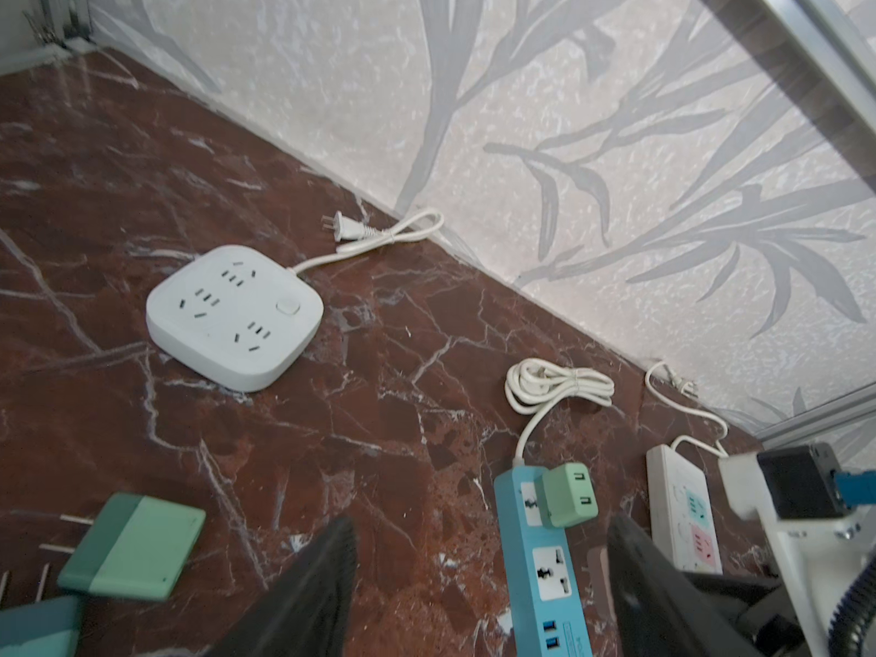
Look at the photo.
Prompt: Someone directly in front of the camera, looking back at it, wants to face the white square socket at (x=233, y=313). Should they turn left or right?
Response: Right

Prompt: Dragging both straight at the camera, does the long white power strip at (x=682, y=514) reach it after the white square socket?
Response: Yes

Prompt: If the arm jogs its gripper a bit to the right in the camera image, does that move it toward or away from the green plug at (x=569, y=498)?
Response: Toward

Prompt: If this photo were printed on thin paper and held up to a light, would the blue power strip at (x=540, y=573) look to the left or right of the white square socket when seen from the back?
Response: Left

Prompt: To pass between the long white power strip at (x=682, y=514) and the blue power strip at (x=540, y=573) without going around either, which side of the long white power strip at (x=682, y=514) should the fingers skim past, right or left?
Response: Left

Prompt: If the items were listed from top to bottom as they appear in the image, would the white square socket come after the green plug?
Response: No

